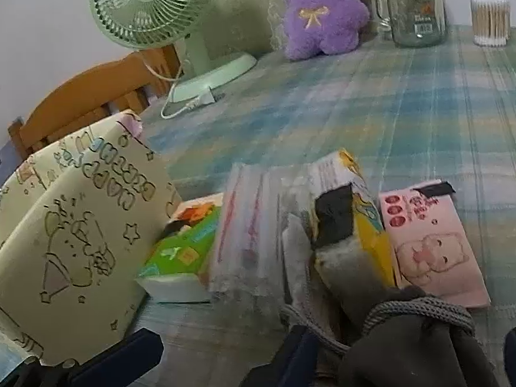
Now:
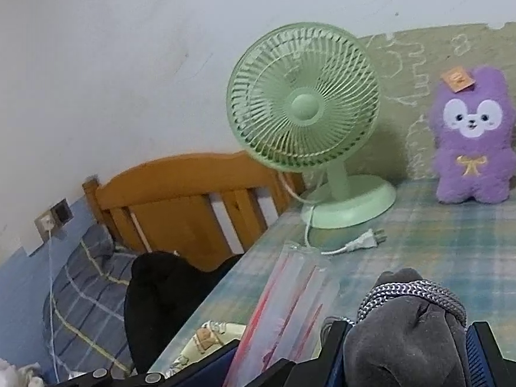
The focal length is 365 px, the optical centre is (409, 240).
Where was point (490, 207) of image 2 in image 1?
[336, 56]
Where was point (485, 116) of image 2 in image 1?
out of view
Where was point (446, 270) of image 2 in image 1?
[262, 104]
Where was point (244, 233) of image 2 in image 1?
hidden
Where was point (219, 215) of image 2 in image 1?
hidden
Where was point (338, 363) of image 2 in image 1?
on the gripper
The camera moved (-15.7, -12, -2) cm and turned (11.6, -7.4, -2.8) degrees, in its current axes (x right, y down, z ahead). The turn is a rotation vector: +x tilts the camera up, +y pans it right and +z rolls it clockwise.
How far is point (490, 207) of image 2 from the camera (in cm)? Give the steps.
Same point in image 1: (336, 56)
Lens distortion: too large to triangulate
Estimated depth: about 55.3 cm
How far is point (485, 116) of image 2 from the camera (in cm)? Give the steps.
Same point in image 1: out of view, so can't triangulate
Estimated depth: about 52.2 cm
